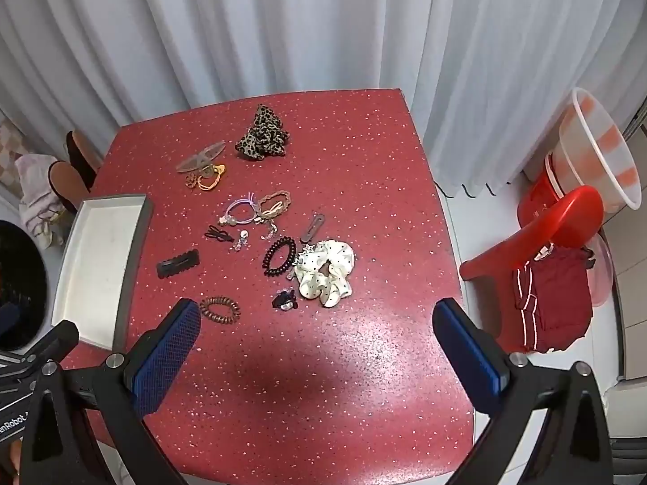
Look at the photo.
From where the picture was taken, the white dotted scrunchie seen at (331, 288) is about 0.35 meters away.
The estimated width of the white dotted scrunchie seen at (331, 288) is 0.07 meters.
